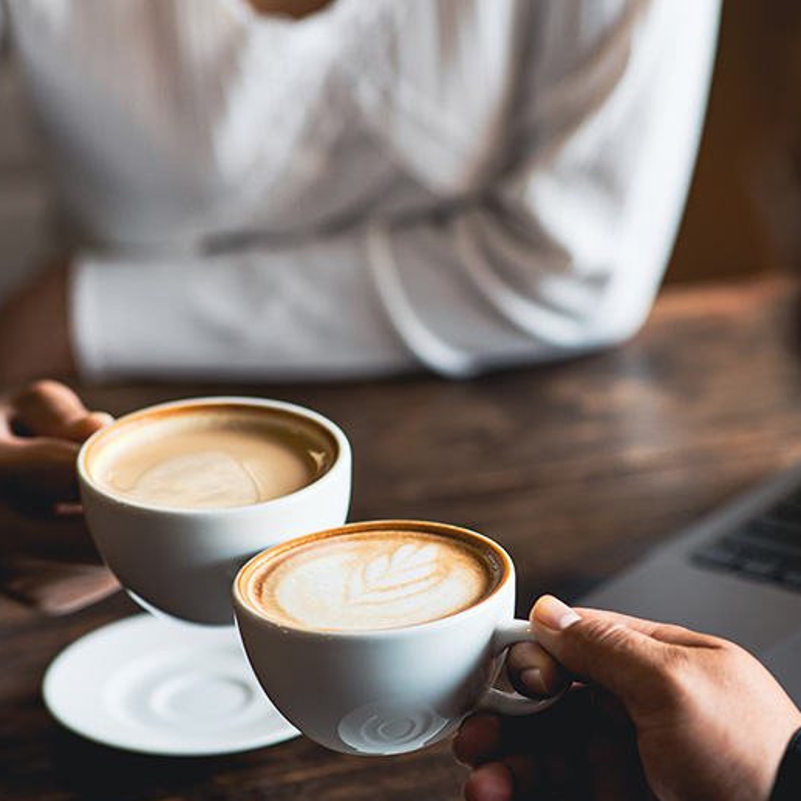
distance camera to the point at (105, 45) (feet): 4
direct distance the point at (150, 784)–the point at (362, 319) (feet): 2
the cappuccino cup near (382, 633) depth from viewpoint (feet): 2
